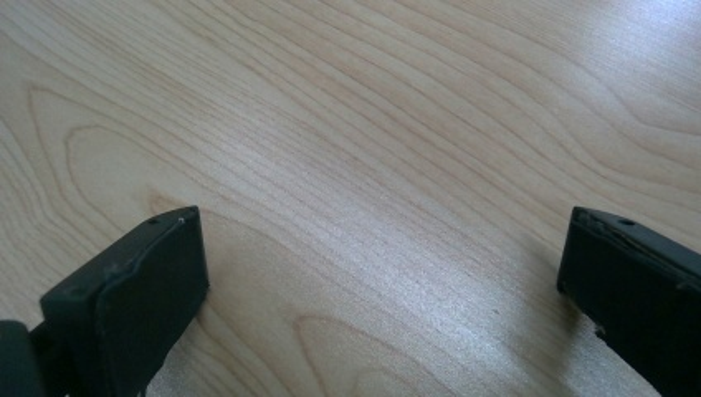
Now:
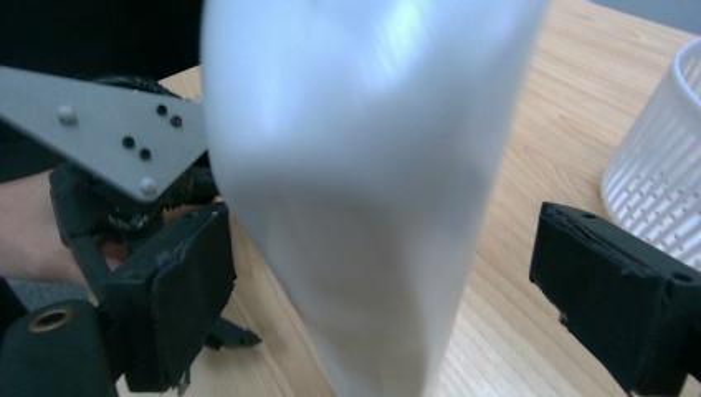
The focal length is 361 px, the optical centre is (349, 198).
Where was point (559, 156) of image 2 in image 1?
out of view
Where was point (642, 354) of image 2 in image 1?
on the gripper
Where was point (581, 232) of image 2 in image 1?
on the gripper
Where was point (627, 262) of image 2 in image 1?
on the gripper
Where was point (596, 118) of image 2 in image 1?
out of view
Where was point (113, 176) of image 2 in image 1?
out of view
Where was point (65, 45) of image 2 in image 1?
out of view
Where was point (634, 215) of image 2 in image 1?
out of view
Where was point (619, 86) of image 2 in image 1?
out of view
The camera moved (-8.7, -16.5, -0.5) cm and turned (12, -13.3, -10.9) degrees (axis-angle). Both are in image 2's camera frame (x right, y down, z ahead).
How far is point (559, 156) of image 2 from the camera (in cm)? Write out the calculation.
Same point in image 1: out of view, so can't triangulate
Depth ≈ 28.4 cm
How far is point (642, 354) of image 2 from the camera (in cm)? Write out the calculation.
Same point in image 1: it moves with the camera, so can't triangulate
Depth ≈ 6.2 cm
